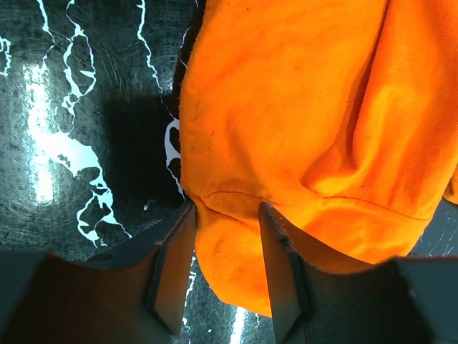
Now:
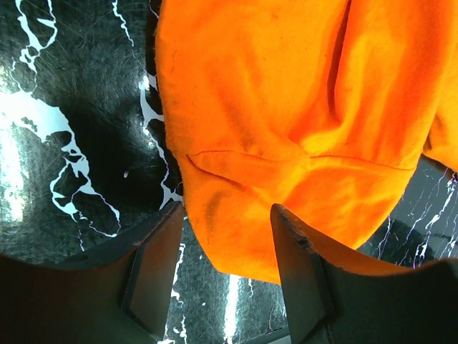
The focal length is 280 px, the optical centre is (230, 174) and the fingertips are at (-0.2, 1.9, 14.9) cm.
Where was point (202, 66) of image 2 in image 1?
[222, 114]
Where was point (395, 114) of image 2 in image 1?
[413, 163]
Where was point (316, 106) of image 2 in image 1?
[333, 150]
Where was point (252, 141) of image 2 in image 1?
[263, 185]
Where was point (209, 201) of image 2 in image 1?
[217, 239]
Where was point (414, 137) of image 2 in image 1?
[432, 189]
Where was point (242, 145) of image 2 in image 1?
[252, 187]
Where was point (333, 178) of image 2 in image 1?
[345, 219]
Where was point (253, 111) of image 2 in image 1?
[267, 156]
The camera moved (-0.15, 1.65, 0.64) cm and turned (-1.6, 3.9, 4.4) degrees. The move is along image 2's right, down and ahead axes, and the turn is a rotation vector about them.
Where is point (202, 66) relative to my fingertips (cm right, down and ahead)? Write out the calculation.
Match in image 1: (222, 114)
Lens distortion: small
Corrected for the turn = (222, 114) rotated by (1.6, -3.9, -4.4) degrees = (198, 107)
Disparity in y = 107 − 66 = 41 px
Pixels from centre = 107 − 174 = -67 px
Depth = (focal length × move down − pixels from centre × move ahead) / disparity = (280 × 1.65 − (-67) × 0.64) / 41 = (462 − (-42.88)) / 41 = 504.88 / 41 = 12.3 cm
Right of the camera = (x − centre x) × depth / focal length = (202 − 230) × 12.3 / 280 = -1.2 cm
Down from the camera = (y − centre y) × depth / focal length = (66 − 174) × 12.3 / 280 = -4.7 cm
Offset = (right, down, depth) − fingertips = (-1.2, -4.7, 12.3) − (-0.2, 1.9, 14.9) = (-1.0, -6.6, -2.6) cm
Between the fingers? no
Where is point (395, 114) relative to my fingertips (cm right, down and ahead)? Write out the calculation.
Match in image 1: (413, 163)
Lens distortion: small
Corrected for the turn = (413, 163) rotated by (1.6, -3.9, -4.4) degrees = (386, 143)
Disparity in y = 143 − 114 = 29 px
Pixels from centre = 143 − 174 = -31 px
Depth = (focal length × move down − pixels from centre × move ahead) / disparity = (280 × 1.65 − (-31) × 0.64) / 29 = (462 − (-19.84)) / 29 = 481.84 / 29 = 16.6 cm
Right of the camera = (x − centre x) × depth / focal length = (395 − 230) × 16.6 / 280 = 9.8 cm
Down from the camera = (y − centre y) × depth / focal length = (114 − 174) × 16.6 / 280 = -3.6 cm
Offset = (right, down, depth) − fingertips = (9.8, -3.6, 16.6) − (-0.2, 1.9, 14.9) = (10.0, -5.5, 1.7) cm
Between the fingers? no
